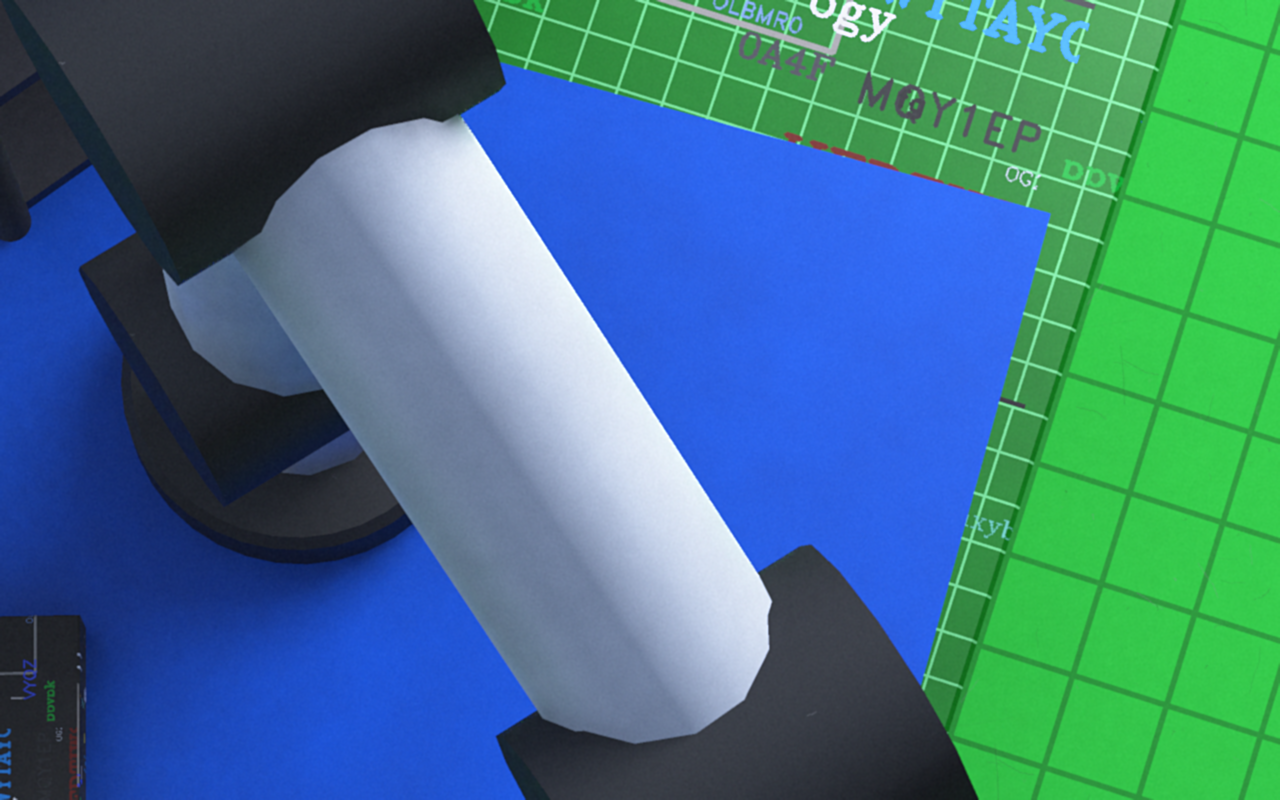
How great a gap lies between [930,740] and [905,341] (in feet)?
1.66

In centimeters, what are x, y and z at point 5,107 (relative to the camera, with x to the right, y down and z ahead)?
(-24.5, -11.3, 215.1)

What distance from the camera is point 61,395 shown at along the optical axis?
84.09 inches

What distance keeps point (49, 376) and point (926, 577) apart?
0.34 m

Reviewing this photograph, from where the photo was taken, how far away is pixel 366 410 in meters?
1.63

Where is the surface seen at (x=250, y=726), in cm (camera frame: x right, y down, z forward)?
(-14.7, 12.3, 210.7)

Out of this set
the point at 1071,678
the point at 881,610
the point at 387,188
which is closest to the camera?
the point at 387,188

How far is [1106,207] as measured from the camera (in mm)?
2158

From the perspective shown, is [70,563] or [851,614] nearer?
[851,614]

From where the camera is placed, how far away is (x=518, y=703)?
83.09 inches

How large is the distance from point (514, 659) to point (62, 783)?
0.45 m

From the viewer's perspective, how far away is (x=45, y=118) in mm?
2150

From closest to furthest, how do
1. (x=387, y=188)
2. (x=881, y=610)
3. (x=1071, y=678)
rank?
(x=387, y=188), (x=881, y=610), (x=1071, y=678)

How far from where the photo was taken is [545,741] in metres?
1.66

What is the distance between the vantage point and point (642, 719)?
5.404 ft

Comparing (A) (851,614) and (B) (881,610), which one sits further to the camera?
(B) (881,610)

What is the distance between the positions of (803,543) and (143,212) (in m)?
0.59

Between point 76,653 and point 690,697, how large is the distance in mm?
494

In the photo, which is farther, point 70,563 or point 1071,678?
point 1071,678

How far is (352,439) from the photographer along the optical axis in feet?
6.78

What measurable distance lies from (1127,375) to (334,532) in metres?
0.93

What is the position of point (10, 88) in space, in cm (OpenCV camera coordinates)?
(-22.7, -11.2, 201.2)

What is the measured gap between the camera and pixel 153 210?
1.57 m
